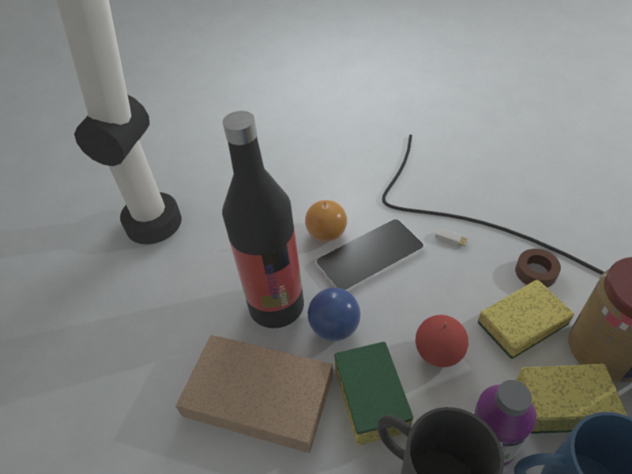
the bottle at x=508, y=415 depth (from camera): 48 cm.
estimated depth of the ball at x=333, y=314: 62 cm.
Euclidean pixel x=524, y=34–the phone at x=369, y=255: 73 cm.
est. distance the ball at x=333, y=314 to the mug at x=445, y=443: 18 cm.
